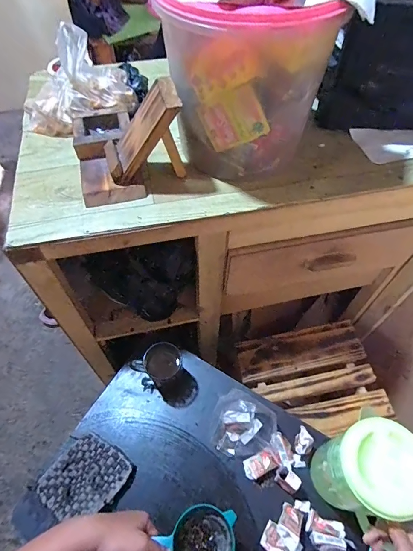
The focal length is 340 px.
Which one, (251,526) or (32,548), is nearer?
(32,548)

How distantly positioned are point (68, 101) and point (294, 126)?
412 millimetres

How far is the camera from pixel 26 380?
141.2 cm

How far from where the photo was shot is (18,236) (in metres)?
0.50

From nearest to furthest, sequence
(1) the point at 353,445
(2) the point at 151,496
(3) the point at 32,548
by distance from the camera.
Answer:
(3) the point at 32,548 < (1) the point at 353,445 < (2) the point at 151,496

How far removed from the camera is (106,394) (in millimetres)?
665

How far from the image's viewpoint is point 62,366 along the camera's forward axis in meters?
1.45

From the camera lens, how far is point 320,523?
52.8 centimetres

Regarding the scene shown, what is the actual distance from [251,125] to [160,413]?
0.53 meters

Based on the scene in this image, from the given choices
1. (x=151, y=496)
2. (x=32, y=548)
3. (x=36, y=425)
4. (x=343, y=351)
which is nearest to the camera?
(x=32, y=548)

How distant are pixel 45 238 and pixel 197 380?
0.38 metres

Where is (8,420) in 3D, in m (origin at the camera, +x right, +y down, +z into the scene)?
(-0.776, 0.567, 1.329)

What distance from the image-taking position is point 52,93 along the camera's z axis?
0.63m

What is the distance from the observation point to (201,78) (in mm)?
454

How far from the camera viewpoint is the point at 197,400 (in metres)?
0.66

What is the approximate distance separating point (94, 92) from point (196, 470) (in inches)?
28.02

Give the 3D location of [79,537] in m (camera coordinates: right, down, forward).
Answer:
(-0.147, 0.305, 0.394)

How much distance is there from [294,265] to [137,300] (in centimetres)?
36.4

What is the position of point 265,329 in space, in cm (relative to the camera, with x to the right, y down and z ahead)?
(17.2, 15.7, 98.5)

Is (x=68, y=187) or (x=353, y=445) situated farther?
(x=68, y=187)

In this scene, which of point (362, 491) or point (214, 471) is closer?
point (362, 491)

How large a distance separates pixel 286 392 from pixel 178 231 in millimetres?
471

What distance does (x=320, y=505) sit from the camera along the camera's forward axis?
56.5 cm
